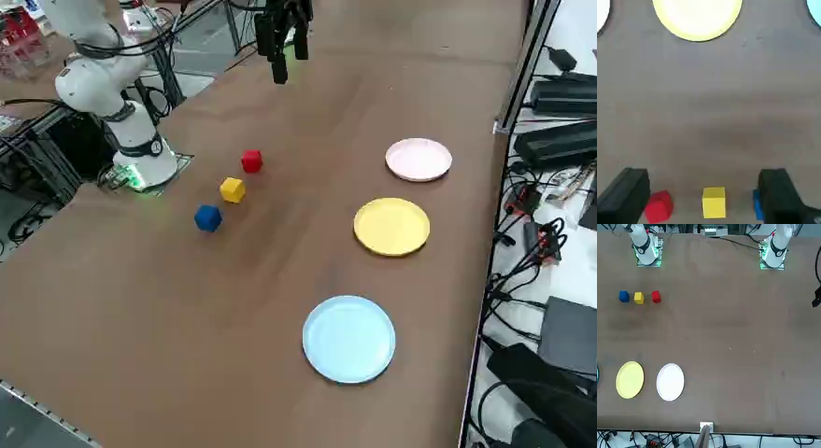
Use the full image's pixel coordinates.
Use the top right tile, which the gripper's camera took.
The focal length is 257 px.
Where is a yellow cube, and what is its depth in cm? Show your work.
Location: (714, 202)
Opposite edges: (701, 202), (726, 202)
Size in pixels = 726 - 701 = 25 px
Actual size ~ 5.3 cm
Distance from the camera = focal length * actual size / size in pixels = 257 * 5.3 / 25 = 54.5 cm
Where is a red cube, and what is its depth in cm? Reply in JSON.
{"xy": [659, 206], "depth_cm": 55.6}
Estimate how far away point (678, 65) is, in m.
0.561
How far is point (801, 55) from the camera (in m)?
0.554
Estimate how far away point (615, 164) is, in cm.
60.1
